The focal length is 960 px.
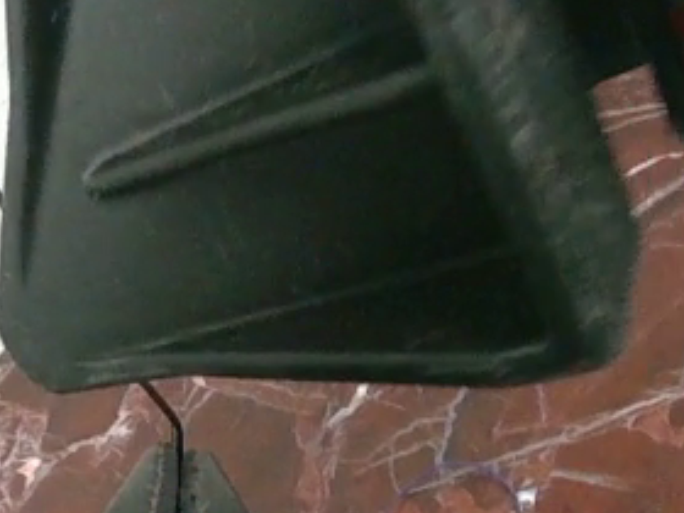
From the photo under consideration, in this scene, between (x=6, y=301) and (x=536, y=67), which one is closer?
(x=536, y=67)

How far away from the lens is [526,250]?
0.075m

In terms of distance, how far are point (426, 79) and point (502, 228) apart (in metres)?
0.013

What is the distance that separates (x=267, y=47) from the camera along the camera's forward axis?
0.279 ft

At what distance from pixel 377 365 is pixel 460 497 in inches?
15.61

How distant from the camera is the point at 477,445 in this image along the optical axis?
1.583ft

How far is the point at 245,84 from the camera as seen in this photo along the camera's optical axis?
0.288 feet

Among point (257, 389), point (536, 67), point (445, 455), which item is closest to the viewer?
point (536, 67)

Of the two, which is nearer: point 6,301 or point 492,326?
point 492,326

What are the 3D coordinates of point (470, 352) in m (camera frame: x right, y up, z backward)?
(0.010, -0.008, -0.080)

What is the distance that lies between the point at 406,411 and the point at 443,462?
0.127ft

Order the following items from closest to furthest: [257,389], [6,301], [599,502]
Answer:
[6,301] → [599,502] → [257,389]

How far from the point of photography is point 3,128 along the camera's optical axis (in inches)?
25.99

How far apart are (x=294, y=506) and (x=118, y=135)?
42.0 centimetres

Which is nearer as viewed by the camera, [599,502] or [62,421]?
[599,502]

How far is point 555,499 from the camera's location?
1.471 feet

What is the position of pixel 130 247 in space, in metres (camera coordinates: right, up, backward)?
(-0.023, 0.001, -0.102)

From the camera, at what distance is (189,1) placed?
3.40 inches

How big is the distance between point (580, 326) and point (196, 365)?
45 mm

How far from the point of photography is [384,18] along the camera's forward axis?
0.258 ft

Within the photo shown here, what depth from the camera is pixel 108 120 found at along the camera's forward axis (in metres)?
0.096

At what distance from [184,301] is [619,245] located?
47 mm

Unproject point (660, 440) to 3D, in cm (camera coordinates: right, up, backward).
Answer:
(14.2, -8.4, -45.3)
